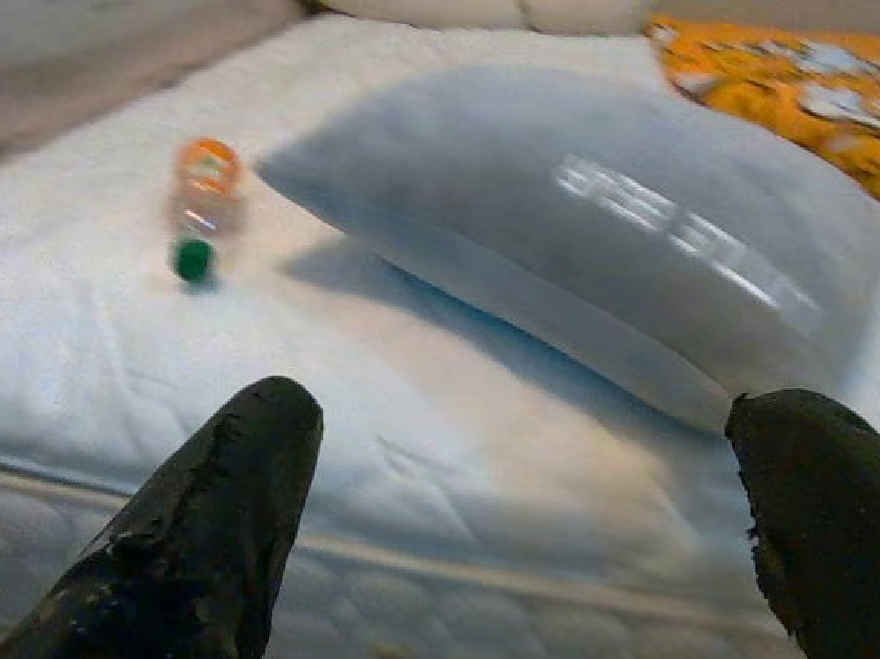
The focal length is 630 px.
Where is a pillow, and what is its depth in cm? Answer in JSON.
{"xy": [660, 237], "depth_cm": 32.5}
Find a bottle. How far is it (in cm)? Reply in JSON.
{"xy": [208, 202], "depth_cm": 51.3}
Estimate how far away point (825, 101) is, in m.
0.760
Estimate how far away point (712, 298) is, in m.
0.311
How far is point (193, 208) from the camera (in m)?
0.510
